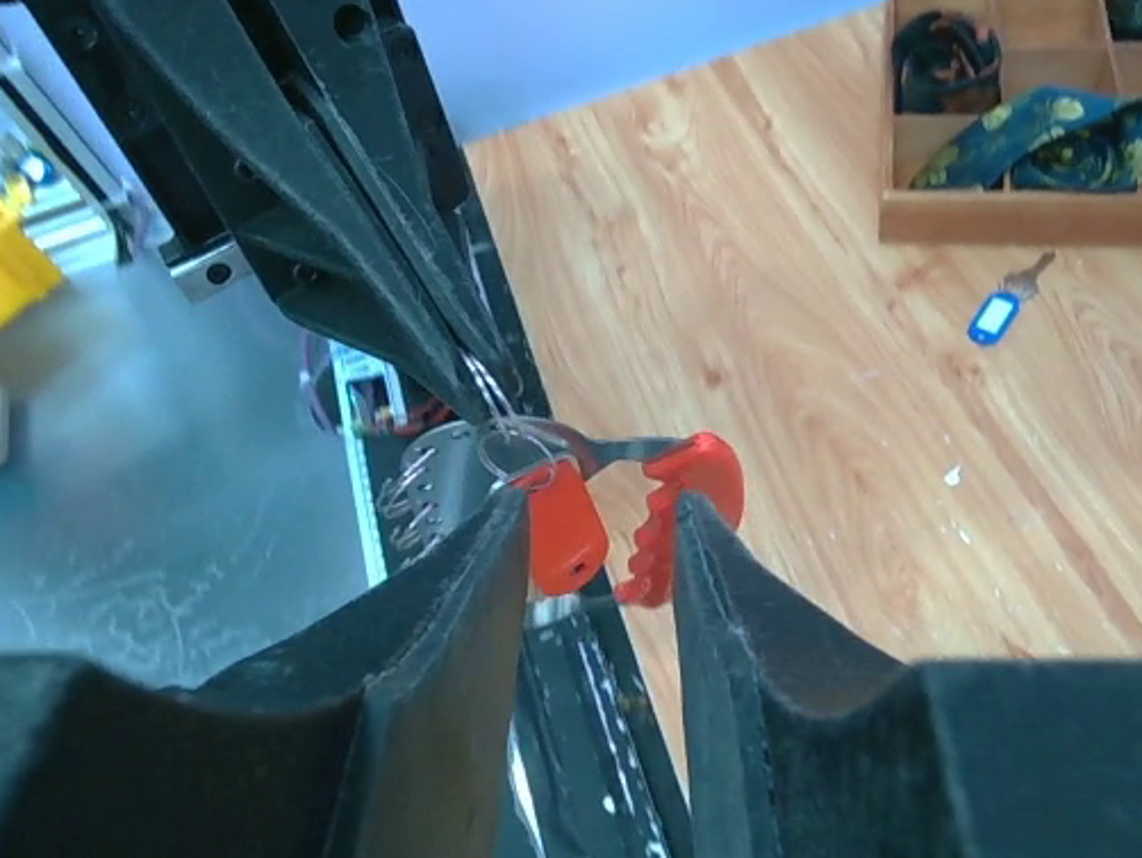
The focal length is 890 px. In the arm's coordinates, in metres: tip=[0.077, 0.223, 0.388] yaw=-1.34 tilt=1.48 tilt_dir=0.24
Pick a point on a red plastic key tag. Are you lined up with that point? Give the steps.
Red plastic key tag: at (565, 526)
Where the gripper would land, going straight down: (726, 855)
Gap right in the picture ≈ -0.014 m
Gap up in the picture ≈ 0.018 m
Picture right, in the arm's axes = (cos(yaw), sin(yaw)) = (cos(-1.34), sin(-1.34)) = (0.229, -0.973)
Picture up, in the arm's axes = (-sin(yaw), cos(yaw)) = (0.973, 0.229)
Move = gap right · picture right + gap up · picture up = -0.014 · (0.229, -0.973) + 0.018 · (0.973, 0.229) = (0.014, 0.018) m
Target = tip + move = (0.077, 0.223) + (0.014, 0.018) = (0.091, 0.241) m
Distance to move = √(0.014² + 0.018²) = 0.023 m
Lined up (within 0.02 m)? 0.023 ≥ 0.02, so no
